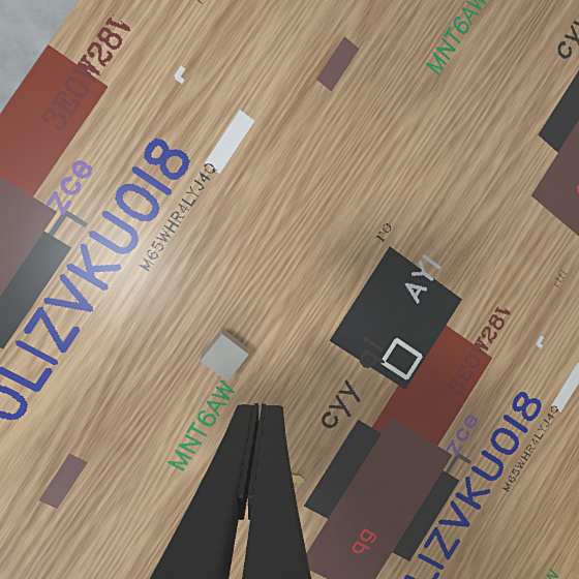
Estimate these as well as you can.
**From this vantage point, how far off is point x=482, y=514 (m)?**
Estimated at 0.285 m.

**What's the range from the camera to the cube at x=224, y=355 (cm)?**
About 21.9 cm.

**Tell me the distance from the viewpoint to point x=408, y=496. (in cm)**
Around 27.2 cm.

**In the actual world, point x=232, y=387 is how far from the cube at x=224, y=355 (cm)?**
I'd say 3.4 cm.

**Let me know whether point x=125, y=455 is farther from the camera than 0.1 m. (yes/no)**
Yes

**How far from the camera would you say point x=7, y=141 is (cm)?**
Around 20.7 cm.

